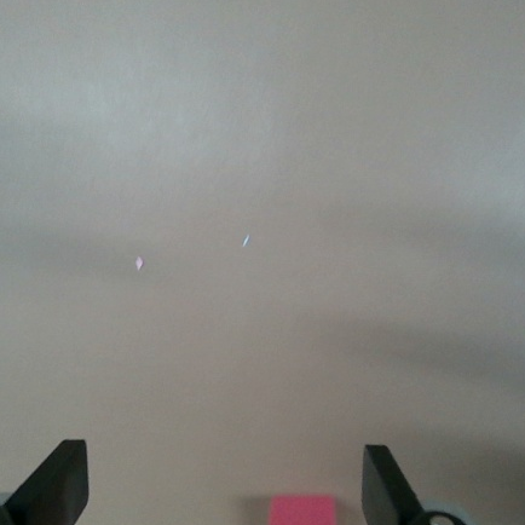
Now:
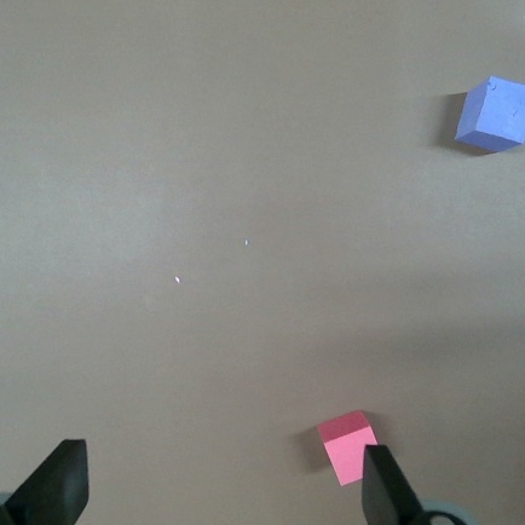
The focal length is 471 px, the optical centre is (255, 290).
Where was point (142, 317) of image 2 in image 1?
[81, 297]
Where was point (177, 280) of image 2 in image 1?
[137, 263]
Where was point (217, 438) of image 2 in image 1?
[143, 470]
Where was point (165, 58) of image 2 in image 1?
out of view
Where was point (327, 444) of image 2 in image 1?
out of view
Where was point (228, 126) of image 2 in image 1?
[266, 57]
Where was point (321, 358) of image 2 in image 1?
[303, 421]
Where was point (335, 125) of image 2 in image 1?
[433, 101]
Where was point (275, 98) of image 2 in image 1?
[352, 31]
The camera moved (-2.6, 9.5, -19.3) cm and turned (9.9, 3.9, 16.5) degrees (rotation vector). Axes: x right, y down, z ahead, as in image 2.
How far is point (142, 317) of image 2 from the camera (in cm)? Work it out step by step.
Match in image 1: (81, 297)
Lens distortion: small
Corrected for the turn = (81, 297) rotated by (-9.9, -3.9, -16.5) degrees = (60, 437)
Shift in y = 437 - 317 = 120 px
Pixels from centre = 437 - 290 = 147 px
Depth = (focal length * move down - pixels from centre * move ahead) / shift = (471 * 9.5 - 147 * (-19.3)) / 120 = (4474.5 - (-2837.1)) / 120 = 7311.6 / 120 = 60.9 cm
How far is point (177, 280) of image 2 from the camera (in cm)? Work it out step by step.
Match in image 1: (137, 263)
Lens distortion: small
Corrected for the turn = (137, 263) rotated by (-9.9, -3.9, -16.5) degrees = (110, 384)
Shift in y = 384 - 280 = 104 px
Pixels from centre = 384 - 290 = 94 px
Depth = (focal length * move down - pixels from centre * move ahead) / shift = (471 * 9.5 - 94 * (-19.3)) / 104 = (4474.5 - (-1814.2)) / 104 = 6288.7 / 104 = 60.5 cm
